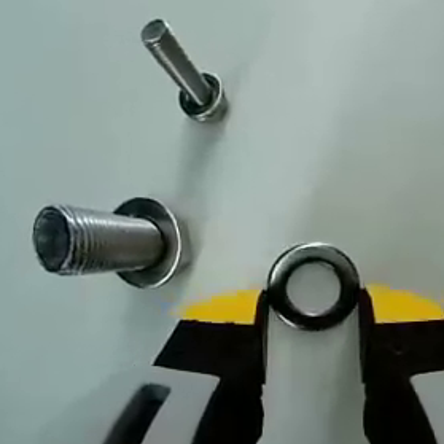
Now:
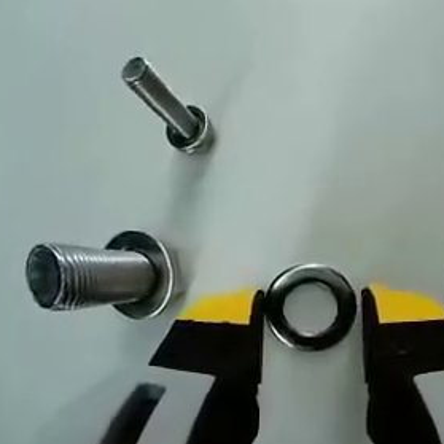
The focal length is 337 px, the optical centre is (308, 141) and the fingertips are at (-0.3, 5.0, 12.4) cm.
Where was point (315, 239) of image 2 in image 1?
[321, 218]
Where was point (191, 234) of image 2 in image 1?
[200, 204]
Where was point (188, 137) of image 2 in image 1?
[201, 105]
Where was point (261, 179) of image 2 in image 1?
[272, 151]
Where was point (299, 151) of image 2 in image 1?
[310, 127]
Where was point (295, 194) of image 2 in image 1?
[303, 170]
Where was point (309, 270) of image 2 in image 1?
[313, 249]
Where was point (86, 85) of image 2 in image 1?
[97, 55]
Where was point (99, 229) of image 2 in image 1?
[108, 195]
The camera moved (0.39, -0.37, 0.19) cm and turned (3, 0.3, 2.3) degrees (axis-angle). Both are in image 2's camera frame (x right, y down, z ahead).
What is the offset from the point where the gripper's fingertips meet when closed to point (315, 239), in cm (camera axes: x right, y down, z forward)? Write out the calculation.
In image 1: (321, 218)
Lens distortion: small
Without the rotation = (321, 218) rotated by (-3, -0.3, -2.3) degrees = (323, 236)
Shift in x = 323 − 315 = 8 px, too small to triangulate
Estimated depth ≈ 13.1 cm
Right of the camera = (x − centre x) × depth ÷ focal length = (315 − 308) × 13.1 ÷ 337 = 0.3 cm
Down from the camera = (y − centre y) × depth ÷ focal length = (239 − 141) × 13.1 ÷ 337 = 3.8 cm
Offset = (right, down, depth) − fingertips = (0.3, 3.8, 13.1) − (-0.3, 5.0, 12.4) = (0.6, -1.2, 0.7) cm
If I closed now, would that point be between the fingertips? maybe
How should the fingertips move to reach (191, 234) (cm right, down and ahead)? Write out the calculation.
In image 1: (200, 204)
Lens distortion: too large to triangulate
Estimated depth ≈ 13.3 cm
Right of the camera ≈ -5.0 cm
Down from the camera ≈ 4.0 cm
Offset = (right, down, depth) − fingertips = (-5.0, 4.0, 13.3) − (-0.3, 5.0, 12.4) = (-4.7, -1.0, 0.9) cm
If I closed now, would that point be between the fingertips? maybe
